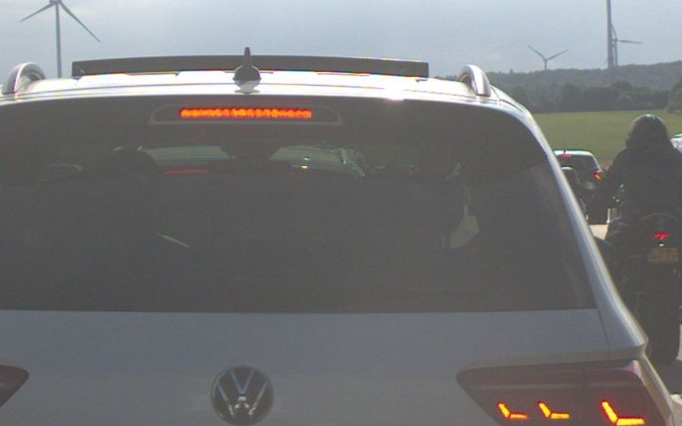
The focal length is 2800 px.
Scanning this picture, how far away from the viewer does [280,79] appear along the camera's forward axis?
6622 millimetres

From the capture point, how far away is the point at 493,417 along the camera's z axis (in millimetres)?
5025

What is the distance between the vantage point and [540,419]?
512cm

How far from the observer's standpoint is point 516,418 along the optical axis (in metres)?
5.07

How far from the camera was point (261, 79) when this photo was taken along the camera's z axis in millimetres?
6640

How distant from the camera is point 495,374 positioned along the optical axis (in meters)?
5.06
